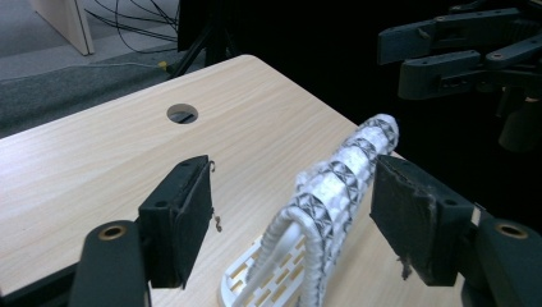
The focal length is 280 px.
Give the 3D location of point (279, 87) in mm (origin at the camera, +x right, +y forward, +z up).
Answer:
(16, 560, 133)

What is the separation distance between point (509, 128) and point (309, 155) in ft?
0.87

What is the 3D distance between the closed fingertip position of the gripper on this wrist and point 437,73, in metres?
0.11

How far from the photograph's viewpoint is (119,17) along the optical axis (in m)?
1.74

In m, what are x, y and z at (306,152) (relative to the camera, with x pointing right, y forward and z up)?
(0.057, 0.454, 0.002)

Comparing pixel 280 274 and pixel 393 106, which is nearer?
pixel 280 274

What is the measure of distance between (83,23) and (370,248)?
163.9cm

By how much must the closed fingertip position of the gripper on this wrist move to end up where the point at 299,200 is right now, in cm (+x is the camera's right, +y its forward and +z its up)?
(0.6, 3.6, -1.7)

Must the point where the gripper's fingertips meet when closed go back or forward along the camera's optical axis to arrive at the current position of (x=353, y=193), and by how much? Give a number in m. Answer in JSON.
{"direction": "forward", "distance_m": 0.056}

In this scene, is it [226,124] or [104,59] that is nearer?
[226,124]

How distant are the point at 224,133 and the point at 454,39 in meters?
0.32

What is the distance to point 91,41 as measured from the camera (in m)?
1.43

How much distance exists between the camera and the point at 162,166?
0.37 m

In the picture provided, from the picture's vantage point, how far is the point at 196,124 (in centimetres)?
43.8

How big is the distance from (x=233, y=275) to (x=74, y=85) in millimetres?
1392

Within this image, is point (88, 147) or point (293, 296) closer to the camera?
point (293, 296)

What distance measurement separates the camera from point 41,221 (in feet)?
0.95

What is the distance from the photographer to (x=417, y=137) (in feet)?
3.48

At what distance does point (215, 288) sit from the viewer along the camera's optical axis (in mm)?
290

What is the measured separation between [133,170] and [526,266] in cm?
38.0

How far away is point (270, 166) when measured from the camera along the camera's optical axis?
417 millimetres

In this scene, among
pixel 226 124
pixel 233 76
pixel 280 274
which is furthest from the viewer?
pixel 233 76

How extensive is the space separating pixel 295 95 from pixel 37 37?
1612 millimetres

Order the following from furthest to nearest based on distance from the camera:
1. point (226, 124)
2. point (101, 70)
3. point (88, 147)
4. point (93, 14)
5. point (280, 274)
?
point (93, 14)
point (101, 70)
point (226, 124)
point (88, 147)
point (280, 274)

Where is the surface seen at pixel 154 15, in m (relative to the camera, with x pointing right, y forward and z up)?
(-0.787, 1.850, 0.925)

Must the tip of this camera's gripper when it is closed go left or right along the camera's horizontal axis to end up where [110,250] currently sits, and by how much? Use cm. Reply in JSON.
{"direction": "left", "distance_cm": 4.5}

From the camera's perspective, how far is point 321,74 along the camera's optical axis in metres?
1.22
